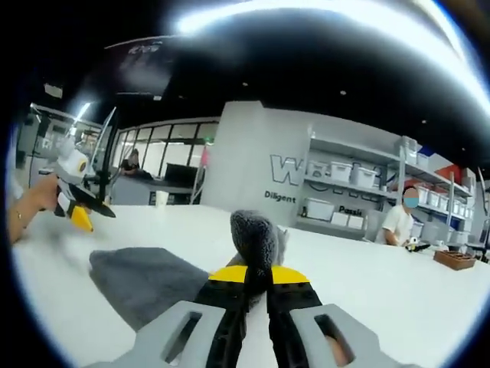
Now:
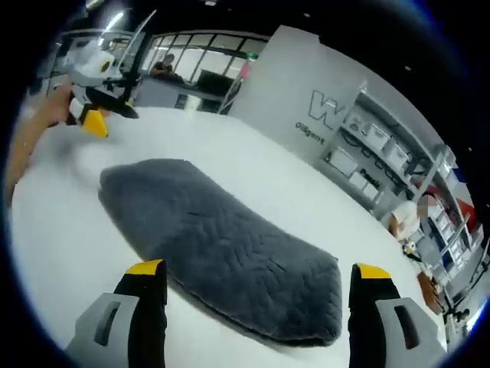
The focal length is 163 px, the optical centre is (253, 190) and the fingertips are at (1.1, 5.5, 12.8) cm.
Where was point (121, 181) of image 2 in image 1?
[107, 260]
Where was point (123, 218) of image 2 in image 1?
[111, 293]
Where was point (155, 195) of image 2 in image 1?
[137, 275]
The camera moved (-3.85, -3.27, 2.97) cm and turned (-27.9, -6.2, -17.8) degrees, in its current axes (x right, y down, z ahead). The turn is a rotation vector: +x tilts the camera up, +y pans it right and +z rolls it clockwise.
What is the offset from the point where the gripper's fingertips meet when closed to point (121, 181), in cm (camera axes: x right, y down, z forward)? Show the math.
In image 1: (107, 260)
Lens distortion: too large to triangulate
Estimated depth ≈ 17.4 cm
Right of the camera ≈ -18.6 cm
Down from the camera ≈ -1.4 cm
Offset = (right, down, depth) - fingertips = (-18.6, -1.4, 17.4) - (1.1, 5.5, 12.8) = (-19.7, -6.9, 4.6) cm
Is that point where the fingertips would close? no
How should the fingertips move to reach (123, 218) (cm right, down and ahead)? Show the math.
In image 1: (111, 293)
Lens distortion: too large to triangulate
Estimated depth ≈ 14.8 cm
Right of the camera ≈ -15.7 cm
Down from the camera ≈ 3.3 cm
Offset = (right, down, depth) - fingertips = (-15.7, 3.3, 14.8) - (1.1, 5.5, 12.8) = (-16.8, -2.2, 2.0) cm
Is that point where the fingertips would close? no
